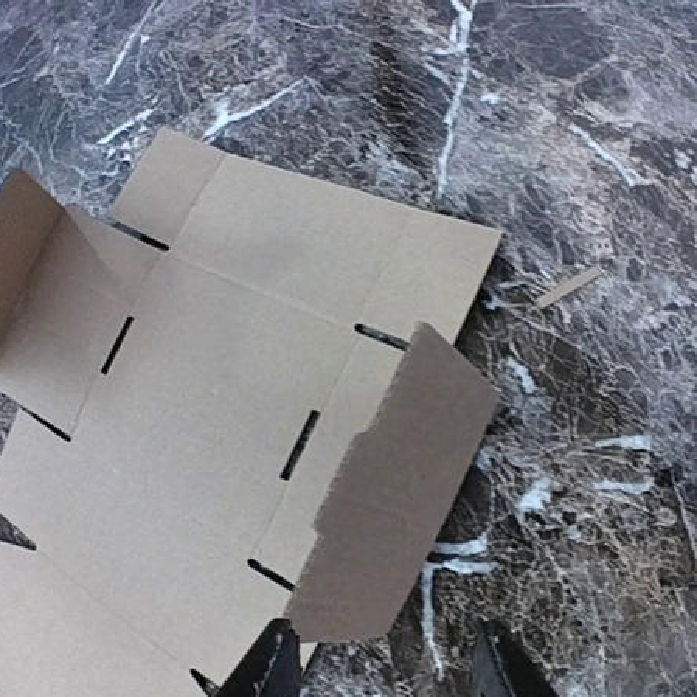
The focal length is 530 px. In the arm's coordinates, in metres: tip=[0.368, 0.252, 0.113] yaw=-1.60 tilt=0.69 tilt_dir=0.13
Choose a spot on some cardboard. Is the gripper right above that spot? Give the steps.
Cardboard: at (180, 365)
Going straight down, the gripper lands at: (422, 577)
Error right in the picture ≈ -0.106 m
Error up in the picture ≈ 0.085 m
Picture right, in the arm's axes = (cos(yaw), sin(yaw)) = (cos(-1.60), sin(-1.60)) = (-0.029, -1.000)
Picture up, in the arm's axes = (-sin(yaw), cos(yaw)) = (1.000, -0.029)
Move = error right * picture right + error up * picture up = -0.106 * (-0.029, -1.000) + 0.085 * (1.000, -0.029) = (0.088, 0.104) m
Goal = tip + move = (0.368, 0.252) + (0.088, 0.104) = (0.456, 0.356) m
Length of the move = sqrt(0.088^2 + 0.104^2) = 0.136 m
Lined up (within 0.02 m)? 0.136 >= 0.02, so no
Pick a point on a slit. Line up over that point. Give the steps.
Slit: at (129, 319)
Going straight down, the gripper lands at: (422, 577)
Error right in the picture ≈ -0.137 m
Error up in the picture ≈ 0.109 m
Picture right, in the arm's axes = (cos(yaw), sin(yaw)) = (cos(-1.60), sin(-1.60)) = (-0.029, -1.000)
Picture up, in the arm's axes = (-sin(yaw), cos(yaw)) = (1.000, -0.029)
Move = error right * picture right + error up * picture up = -0.137 * (-0.029, -1.000) + 0.109 * (1.000, -0.029) = (0.113, 0.134) m
Goal = tip + move = (0.368, 0.252) + (0.113, 0.134) = (0.481, 0.386) m
Length of the move = sqrt(0.113^2 + 0.134^2) = 0.175 m
Lined up before the move (within 0.02 m)? 0.175 >= 0.02, so no
